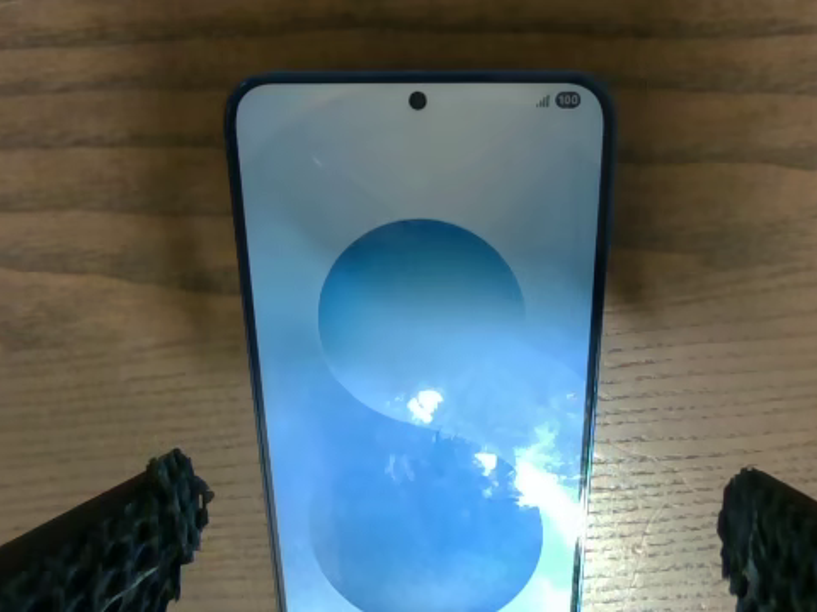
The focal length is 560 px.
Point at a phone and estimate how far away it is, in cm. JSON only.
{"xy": [421, 179], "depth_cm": 10.8}
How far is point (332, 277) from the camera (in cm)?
11.3
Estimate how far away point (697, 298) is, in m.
0.12
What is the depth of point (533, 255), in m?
0.11
